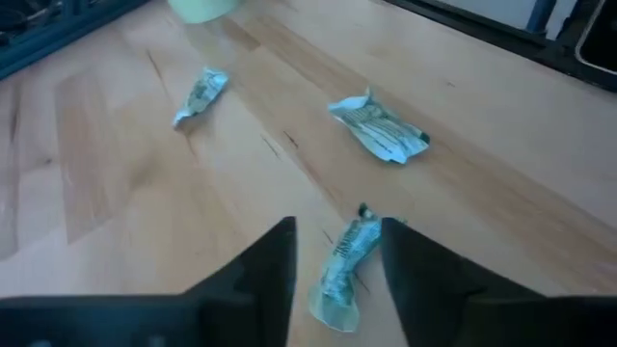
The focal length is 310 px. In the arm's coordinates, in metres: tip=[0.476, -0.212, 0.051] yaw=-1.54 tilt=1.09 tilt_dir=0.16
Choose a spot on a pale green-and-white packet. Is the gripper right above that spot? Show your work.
Pale green-and-white packet: at (390, 138)
Spot straight below the gripper: (349, 259)
Gap right in the picture ≈ 0.026 m
Gap up in the picture ≈ 0.058 m
Picture right, in the arm's axes = (cos(yaw), sin(yaw)) = (cos(-1.54), sin(-1.54)) = (0.031, -1.000)
Picture up, in the arm's axes = (-sin(yaw), cos(yaw)) = (1.000, 0.031)
Move = gap right × picture right + gap up × picture up = 0.026 × (0.031, -1.000) + 0.058 × (1.000, 0.031) = (0.059, -0.024) m
Goal = tip + move = (0.476, -0.212) + (0.059, -0.024) = (0.535, -0.236) m
Length of the move = √(0.059² + (-0.024)²) = 0.064 m
Lined up (within 0.02 m)? 0.064 ≥ 0.02, so no
